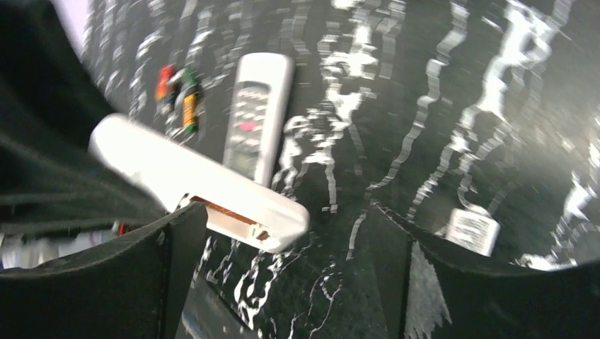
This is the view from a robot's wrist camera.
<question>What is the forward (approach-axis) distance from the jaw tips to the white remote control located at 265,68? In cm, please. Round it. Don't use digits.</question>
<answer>seventeen centimetres</answer>
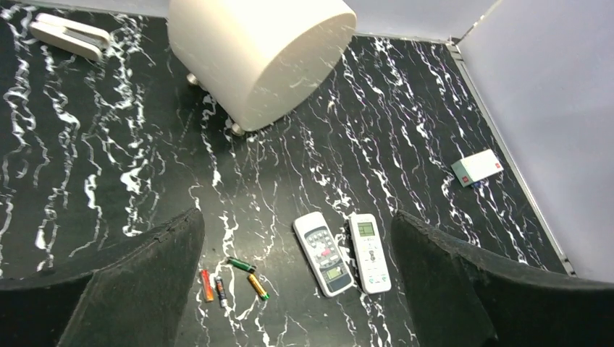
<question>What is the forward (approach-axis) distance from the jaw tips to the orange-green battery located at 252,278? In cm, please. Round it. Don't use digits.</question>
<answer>ten centimetres</answer>
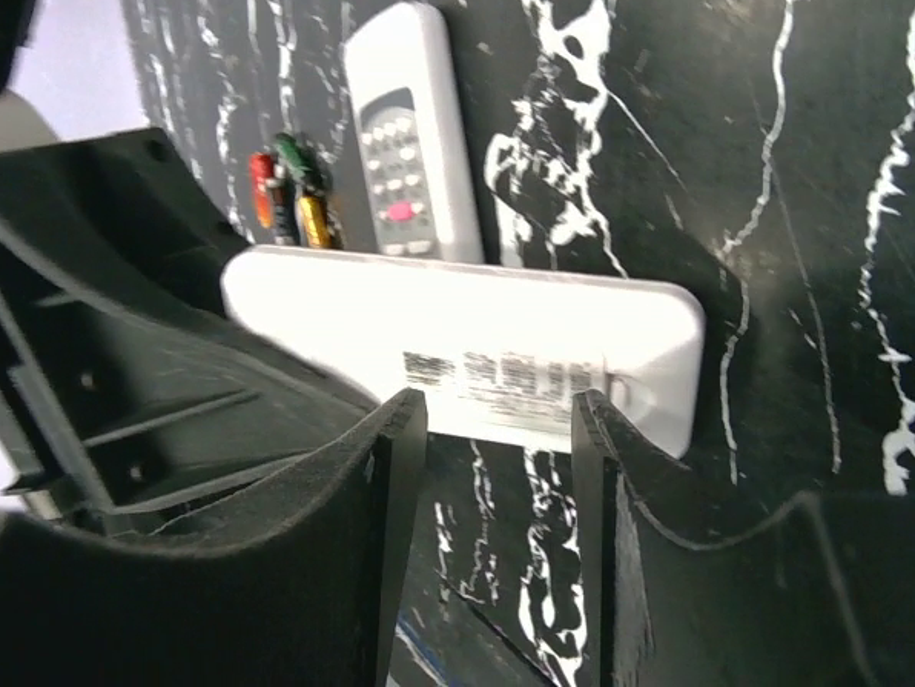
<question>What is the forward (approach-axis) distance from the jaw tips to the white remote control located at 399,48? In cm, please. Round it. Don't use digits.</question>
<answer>thirteen centimetres</answer>
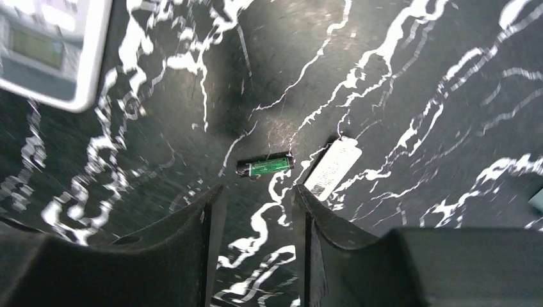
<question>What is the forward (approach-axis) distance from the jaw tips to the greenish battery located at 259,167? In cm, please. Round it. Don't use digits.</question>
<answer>five centimetres</answer>
